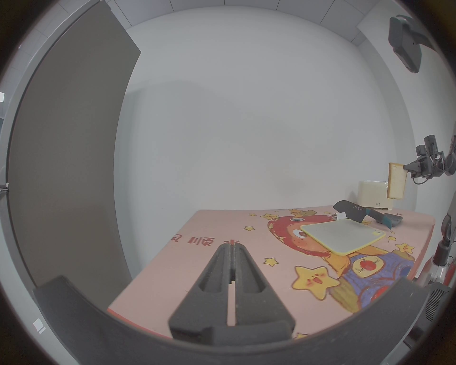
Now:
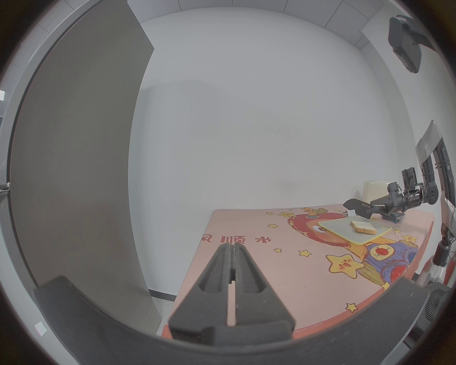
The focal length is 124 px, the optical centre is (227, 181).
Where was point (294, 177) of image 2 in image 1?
[281, 177]
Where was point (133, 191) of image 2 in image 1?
[123, 191]
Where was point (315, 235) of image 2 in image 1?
[291, 241]
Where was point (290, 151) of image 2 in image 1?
[277, 150]
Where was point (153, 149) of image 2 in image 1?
[140, 150]
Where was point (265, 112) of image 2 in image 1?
[251, 110]
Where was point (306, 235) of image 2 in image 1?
[281, 240]
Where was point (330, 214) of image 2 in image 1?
[317, 217]
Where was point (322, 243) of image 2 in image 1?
[296, 251]
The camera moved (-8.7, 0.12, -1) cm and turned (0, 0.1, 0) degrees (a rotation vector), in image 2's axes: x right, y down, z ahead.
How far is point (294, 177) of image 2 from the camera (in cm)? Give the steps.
Same point in image 1: (281, 177)
Lens distortion: too large to triangulate
Depth ≈ 64.2 cm
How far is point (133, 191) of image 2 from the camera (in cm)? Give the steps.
Same point in image 1: (123, 191)
Lens distortion: too large to triangulate
Depth ≈ 64.0 cm
